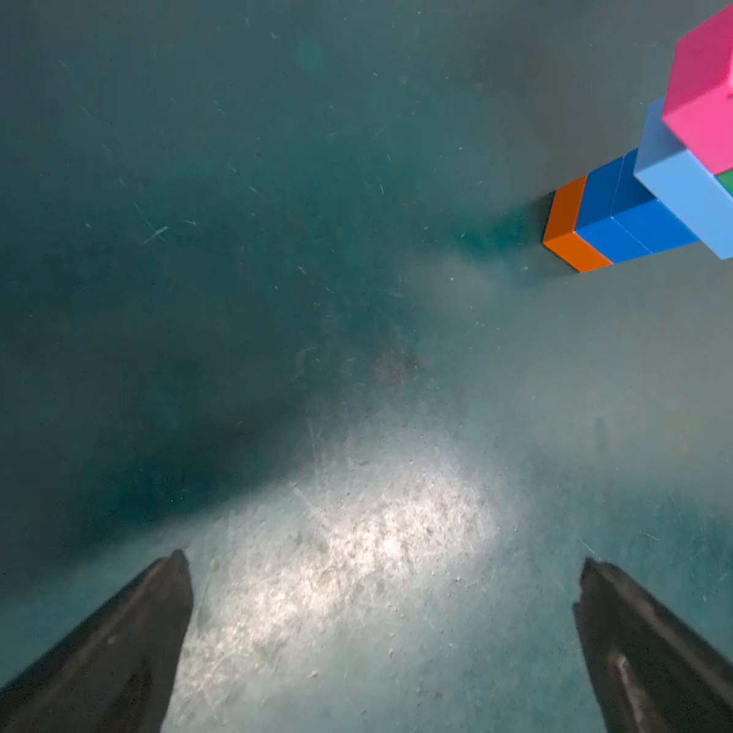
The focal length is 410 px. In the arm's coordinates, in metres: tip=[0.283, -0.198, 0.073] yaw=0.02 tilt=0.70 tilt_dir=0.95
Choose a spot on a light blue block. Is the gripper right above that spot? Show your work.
Light blue block: pixel (694, 191)
Going straight down, the gripper lands at: (312, 516)
Error right in the image ≈ 0.115 m
Error up in the image ≈ 0.107 m
Image right, in the arm's axes = (cos(yaw), sin(yaw)) = (cos(0.02), sin(0.02)) = (1.000, 0.020)
Image up, in the arm's axes = (-sin(yaw), cos(yaw)) = (-0.020, 1.000)
Move = error right × image right + error up × image up = 0.115 × (1.000, 0.020) + 0.107 × (-0.020, 1.000) = (0.113, 0.109) m
Target = tip + move = (0.283, -0.198) + (0.113, 0.109) = (0.396, -0.089) m
Length of the move = √(0.113² + 0.109²) = 0.157 m
Lined up (within 0.02 m)? 0.157 ≥ 0.02, so no
